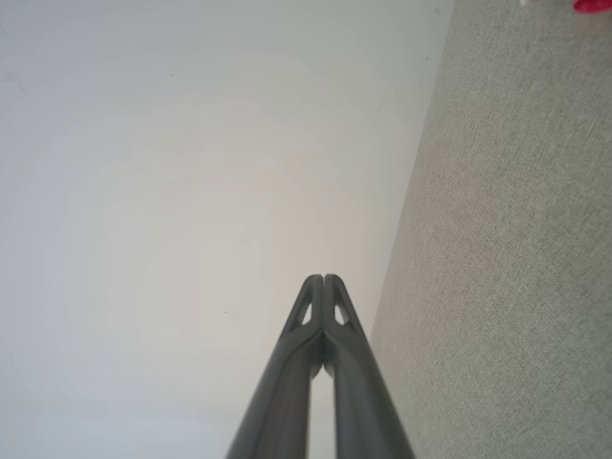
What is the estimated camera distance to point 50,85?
0.480m

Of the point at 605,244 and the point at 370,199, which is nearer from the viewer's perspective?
the point at 605,244

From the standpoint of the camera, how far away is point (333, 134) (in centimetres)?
54.0

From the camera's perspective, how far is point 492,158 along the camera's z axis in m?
0.206

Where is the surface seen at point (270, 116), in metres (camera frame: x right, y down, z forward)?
(-0.058, -0.186, 0.524)

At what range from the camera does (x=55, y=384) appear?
2.423 ft

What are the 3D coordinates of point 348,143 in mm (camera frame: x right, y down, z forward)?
(74, -150, 545)

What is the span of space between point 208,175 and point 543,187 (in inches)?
19.53

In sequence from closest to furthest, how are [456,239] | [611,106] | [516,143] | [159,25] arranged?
[611,106], [516,143], [456,239], [159,25]

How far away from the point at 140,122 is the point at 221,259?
0.276 metres

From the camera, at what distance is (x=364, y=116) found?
1.755ft

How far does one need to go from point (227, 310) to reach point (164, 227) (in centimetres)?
21.4

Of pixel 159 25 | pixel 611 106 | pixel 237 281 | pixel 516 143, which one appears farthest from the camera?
pixel 237 281

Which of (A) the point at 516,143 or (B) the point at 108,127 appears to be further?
(B) the point at 108,127

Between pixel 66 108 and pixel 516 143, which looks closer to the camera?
pixel 516 143

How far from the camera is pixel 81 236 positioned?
0.596m

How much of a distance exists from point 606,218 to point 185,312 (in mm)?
693

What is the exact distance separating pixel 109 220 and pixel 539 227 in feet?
2.117

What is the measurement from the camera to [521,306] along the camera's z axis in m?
0.172

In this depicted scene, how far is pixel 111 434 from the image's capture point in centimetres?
82.9

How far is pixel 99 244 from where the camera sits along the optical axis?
1.989 ft

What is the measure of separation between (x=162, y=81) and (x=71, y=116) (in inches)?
6.24

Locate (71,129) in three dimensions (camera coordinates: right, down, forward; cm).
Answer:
(-37.6, -16.0, 51.3)
